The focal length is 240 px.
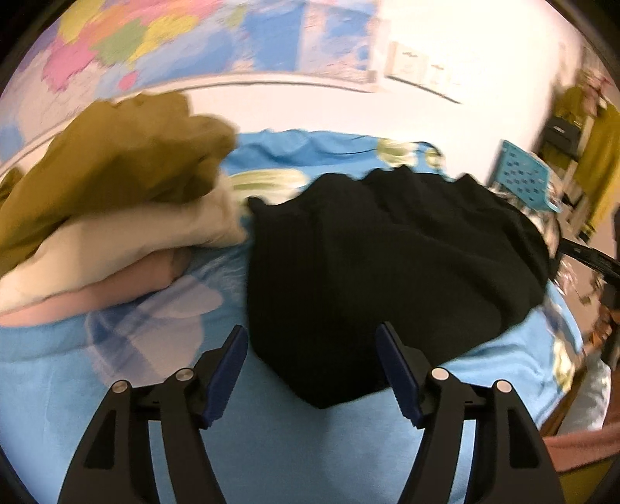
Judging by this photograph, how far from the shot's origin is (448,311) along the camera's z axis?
0.150m

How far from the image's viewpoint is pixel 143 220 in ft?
0.486

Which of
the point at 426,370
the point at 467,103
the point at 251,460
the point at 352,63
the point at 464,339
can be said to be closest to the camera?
the point at 426,370

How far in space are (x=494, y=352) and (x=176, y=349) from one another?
28.5cm

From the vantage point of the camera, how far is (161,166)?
5.26 inches

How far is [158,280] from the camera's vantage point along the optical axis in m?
0.171

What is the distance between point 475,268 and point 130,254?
28.0 cm

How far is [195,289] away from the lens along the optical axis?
188 millimetres

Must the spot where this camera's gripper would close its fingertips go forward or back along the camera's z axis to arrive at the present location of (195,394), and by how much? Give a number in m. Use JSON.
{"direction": "back", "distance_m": 0.066}

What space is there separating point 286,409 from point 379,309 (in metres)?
0.090

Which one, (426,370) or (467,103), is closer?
(426,370)

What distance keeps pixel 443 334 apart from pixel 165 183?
0.225m

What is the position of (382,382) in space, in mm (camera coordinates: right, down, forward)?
(42, 69, 124)

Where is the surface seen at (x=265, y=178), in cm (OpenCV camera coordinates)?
(-6.6, -12.5, 32.2)

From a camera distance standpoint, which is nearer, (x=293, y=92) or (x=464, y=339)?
(x=464, y=339)

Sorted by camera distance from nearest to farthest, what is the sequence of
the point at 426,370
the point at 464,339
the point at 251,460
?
the point at 426,370, the point at 251,460, the point at 464,339

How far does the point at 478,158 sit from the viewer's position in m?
0.600

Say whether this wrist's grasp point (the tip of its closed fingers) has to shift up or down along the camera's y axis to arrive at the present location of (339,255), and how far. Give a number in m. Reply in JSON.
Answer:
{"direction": "up", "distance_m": 0.042}

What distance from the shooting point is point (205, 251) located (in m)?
0.212

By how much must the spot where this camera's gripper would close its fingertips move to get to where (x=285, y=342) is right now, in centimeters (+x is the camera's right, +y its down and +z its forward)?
(-1.7, 1.5, 1.5)

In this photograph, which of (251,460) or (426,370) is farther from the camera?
(251,460)

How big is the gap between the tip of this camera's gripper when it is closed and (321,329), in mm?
15

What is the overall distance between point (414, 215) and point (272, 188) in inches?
7.49

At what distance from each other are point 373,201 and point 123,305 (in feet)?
0.880

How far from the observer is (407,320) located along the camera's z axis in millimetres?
143

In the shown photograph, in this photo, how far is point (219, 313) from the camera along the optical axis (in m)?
0.178

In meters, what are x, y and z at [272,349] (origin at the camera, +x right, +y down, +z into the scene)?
(-0.025, 0.055, 0.147)
